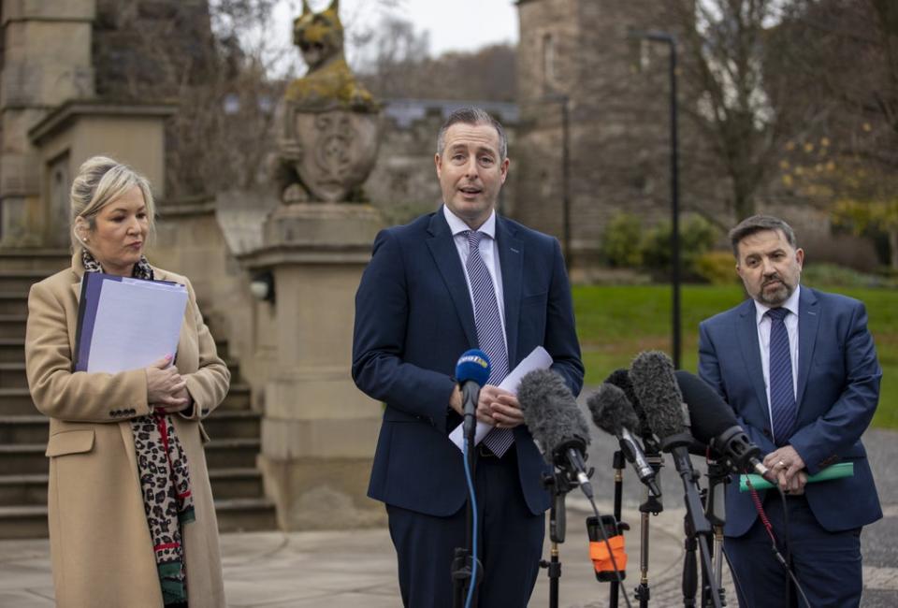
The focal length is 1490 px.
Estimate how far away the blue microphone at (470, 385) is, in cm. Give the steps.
Edge pixels: (485, 353), (465, 438)
Actual size parallel to the image plane ≈ 25.8 cm
Apparent size = √((485 − 465)² + (438 − 353)²) = 87 px
Depth = focal length × actual size / apparent size = 1490 × 25.8 / 87 = 441.9 cm
